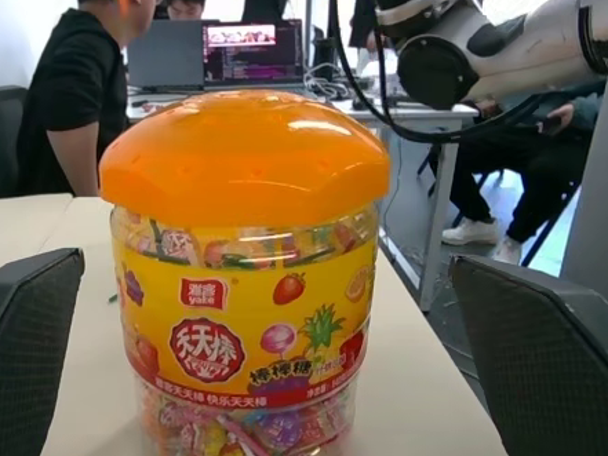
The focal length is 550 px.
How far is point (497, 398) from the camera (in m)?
0.087
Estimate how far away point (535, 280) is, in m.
0.078
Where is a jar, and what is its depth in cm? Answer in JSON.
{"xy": [244, 193], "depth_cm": 19.2}
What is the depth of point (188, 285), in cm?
21.1
